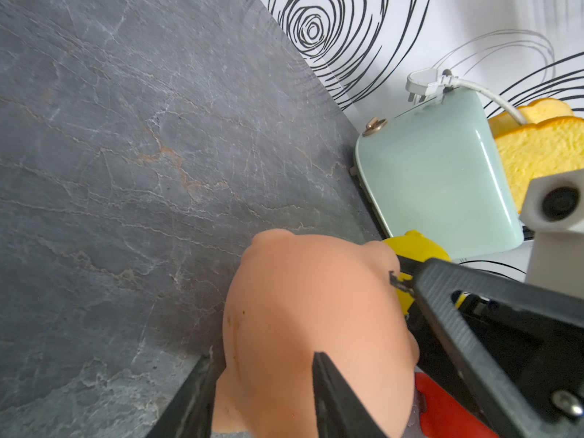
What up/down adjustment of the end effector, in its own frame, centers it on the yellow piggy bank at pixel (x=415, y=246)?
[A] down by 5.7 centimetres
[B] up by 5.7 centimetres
[A] down by 5.7 centimetres
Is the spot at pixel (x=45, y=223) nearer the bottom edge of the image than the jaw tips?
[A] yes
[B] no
[B] no
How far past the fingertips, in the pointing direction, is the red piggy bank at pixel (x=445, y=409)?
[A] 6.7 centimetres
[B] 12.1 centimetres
[B] 12.1 centimetres
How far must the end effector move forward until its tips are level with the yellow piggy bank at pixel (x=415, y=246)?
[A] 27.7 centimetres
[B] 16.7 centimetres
[B] 16.7 centimetres
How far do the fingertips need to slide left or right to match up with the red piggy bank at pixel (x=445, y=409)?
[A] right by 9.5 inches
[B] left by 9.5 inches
[A] right by 9.5 inches
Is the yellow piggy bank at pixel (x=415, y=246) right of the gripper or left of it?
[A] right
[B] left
[A] right
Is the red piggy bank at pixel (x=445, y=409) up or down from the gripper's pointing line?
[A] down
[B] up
[A] down
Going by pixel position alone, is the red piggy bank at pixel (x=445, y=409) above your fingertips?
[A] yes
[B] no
[B] no
